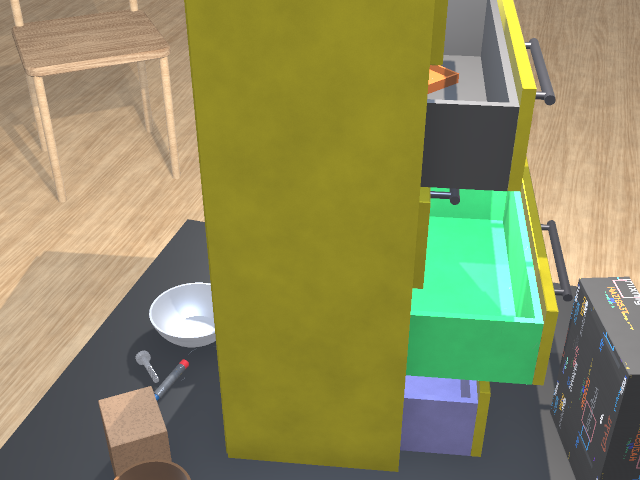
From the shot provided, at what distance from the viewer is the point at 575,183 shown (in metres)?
2.784

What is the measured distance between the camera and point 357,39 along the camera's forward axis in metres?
0.690

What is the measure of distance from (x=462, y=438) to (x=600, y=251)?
163.9 cm

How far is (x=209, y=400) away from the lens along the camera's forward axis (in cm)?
107.8

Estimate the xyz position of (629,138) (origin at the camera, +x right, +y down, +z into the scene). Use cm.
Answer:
(113.9, -37.3, 305.5)

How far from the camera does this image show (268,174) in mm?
772

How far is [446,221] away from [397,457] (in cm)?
36.2

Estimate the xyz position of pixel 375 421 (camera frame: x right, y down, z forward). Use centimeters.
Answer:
(6.3, 20.5, 93.8)

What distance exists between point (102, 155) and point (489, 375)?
2298 millimetres

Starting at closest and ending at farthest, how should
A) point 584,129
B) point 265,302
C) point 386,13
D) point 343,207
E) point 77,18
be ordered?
point 386,13 < point 343,207 < point 265,302 < point 77,18 < point 584,129

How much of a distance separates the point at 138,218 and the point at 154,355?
151.3cm

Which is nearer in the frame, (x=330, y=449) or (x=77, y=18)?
(x=330, y=449)

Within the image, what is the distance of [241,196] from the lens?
789 millimetres

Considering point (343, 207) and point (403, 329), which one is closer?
point (343, 207)

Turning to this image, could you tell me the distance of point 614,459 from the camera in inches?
34.58

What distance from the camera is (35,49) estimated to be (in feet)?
8.366

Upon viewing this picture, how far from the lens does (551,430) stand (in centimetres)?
103.4
